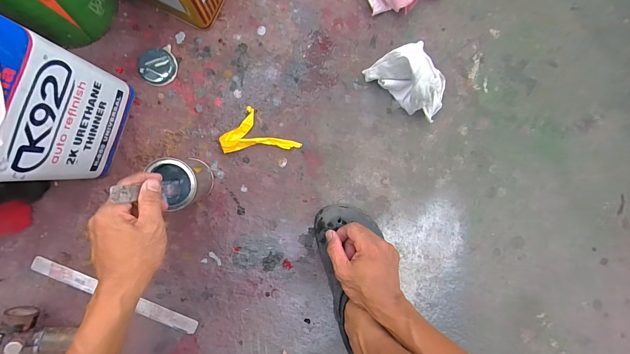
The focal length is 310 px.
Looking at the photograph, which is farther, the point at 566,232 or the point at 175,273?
the point at 566,232

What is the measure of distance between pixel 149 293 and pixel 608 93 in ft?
3.09

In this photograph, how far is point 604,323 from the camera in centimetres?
58.9

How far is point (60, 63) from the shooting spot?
1.143 feet

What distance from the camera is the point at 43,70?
0.33m

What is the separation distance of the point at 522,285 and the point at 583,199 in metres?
0.21

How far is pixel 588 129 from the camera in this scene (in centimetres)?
59.2

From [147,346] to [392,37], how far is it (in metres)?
0.69

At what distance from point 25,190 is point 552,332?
936 millimetres

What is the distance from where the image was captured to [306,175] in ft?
1.77

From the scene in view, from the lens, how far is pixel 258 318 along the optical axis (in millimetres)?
540

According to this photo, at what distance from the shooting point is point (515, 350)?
578 mm

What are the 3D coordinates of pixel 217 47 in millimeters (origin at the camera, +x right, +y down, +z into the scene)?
(-168, -224, 529)

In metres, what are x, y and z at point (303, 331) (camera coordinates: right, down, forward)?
(-0.020, 0.275, 0.544)

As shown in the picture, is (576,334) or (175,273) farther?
(576,334)

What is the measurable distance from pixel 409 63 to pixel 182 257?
497 millimetres

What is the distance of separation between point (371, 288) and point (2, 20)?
0.49 metres

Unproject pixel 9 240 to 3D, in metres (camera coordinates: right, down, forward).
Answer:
(-0.508, 0.105, 0.507)

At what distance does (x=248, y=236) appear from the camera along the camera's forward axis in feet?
1.76

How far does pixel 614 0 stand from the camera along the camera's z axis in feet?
1.95
